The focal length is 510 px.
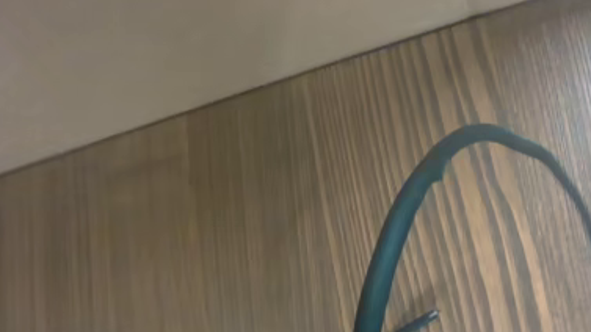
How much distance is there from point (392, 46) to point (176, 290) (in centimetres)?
27.7

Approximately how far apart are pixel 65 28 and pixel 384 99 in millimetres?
217

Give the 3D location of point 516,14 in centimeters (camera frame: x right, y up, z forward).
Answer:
(15.9, 10.9, 35.4)

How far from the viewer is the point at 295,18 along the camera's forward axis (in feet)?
1.10

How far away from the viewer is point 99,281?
499mm

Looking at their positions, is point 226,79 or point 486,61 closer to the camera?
point 486,61

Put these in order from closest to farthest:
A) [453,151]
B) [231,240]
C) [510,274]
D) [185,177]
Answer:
[510,274] → [453,151] → [231,240] → [185,177]

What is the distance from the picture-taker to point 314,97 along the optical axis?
42.0 cm

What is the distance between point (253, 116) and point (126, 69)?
0.362 ft

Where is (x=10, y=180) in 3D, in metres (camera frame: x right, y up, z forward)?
(-0.301, -0.017, 0.580)

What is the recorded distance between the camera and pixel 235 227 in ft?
1.43

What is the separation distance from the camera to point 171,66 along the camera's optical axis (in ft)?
1.24

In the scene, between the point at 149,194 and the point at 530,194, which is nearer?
the point at 530,194

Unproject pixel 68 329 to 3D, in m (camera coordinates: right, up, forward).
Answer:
(-0.216, -0.158, 0.508)

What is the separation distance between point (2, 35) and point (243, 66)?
152mm

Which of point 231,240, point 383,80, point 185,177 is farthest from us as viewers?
point 185,177

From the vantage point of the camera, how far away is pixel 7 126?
45.3 centimetres

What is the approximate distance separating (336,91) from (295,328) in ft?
0.62

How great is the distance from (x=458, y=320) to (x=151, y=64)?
28.0 cm

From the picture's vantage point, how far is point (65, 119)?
45.5 cm

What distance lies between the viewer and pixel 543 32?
34.4 centimetres

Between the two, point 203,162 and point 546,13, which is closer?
point 546,13

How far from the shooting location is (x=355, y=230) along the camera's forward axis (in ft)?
1.26
